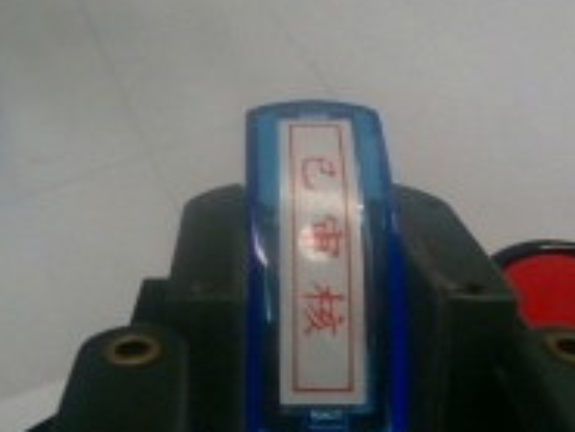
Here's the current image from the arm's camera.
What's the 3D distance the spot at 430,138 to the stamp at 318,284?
about 24.0 centimeters
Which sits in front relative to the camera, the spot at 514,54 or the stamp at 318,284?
the stamp at 318,284
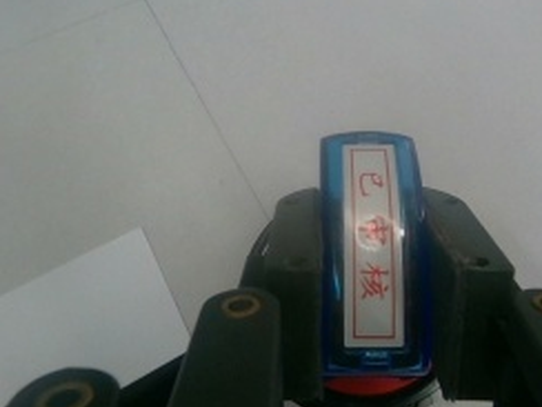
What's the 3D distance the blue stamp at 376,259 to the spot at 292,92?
about 11.1 centimeters
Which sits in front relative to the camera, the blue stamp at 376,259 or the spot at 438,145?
the blue stamp at 376,259
